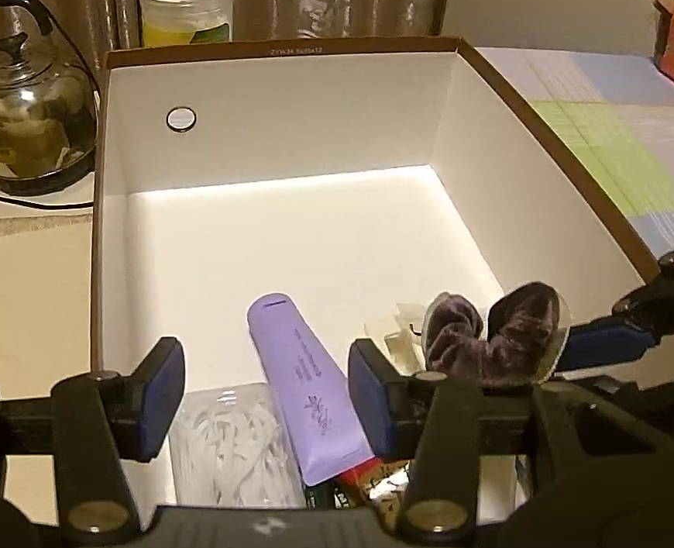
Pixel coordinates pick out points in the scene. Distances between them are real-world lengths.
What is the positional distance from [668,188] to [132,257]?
0.47 m

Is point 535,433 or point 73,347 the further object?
point 73,347

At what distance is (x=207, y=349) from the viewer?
1.064ft

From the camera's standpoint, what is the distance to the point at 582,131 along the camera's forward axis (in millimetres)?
532

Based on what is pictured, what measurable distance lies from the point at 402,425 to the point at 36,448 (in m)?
0.06

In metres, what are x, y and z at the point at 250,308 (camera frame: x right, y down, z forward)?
(-0.048, 0.020, 0.322)

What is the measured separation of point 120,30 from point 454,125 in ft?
3.94

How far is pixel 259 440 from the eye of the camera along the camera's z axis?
265 millimetres

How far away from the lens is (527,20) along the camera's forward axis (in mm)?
1098

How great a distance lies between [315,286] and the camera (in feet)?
1.20

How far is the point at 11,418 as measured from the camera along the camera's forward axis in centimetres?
8.4

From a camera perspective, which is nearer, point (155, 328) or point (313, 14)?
point (155, 328)

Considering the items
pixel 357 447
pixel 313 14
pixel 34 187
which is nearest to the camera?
pixel 357 447

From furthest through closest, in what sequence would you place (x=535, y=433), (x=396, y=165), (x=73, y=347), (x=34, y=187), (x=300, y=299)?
(x=34, y=187)
(x=73, y=347)
(x=396, y=165)
(x=300, y=299)
(x=535, y=433)

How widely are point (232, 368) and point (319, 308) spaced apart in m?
0.07

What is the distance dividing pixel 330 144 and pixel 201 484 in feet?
0.84

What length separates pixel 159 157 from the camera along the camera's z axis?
1.244 ft

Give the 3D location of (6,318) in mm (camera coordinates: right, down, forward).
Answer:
(-401, 63, 625)

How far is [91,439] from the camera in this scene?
7.7cm

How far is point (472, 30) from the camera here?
1.33m

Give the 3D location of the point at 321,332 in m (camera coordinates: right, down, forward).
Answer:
(-0.009, 0.035, 0.343)

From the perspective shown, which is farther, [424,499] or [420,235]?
[420,235]

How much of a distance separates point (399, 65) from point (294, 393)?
0.743 feet
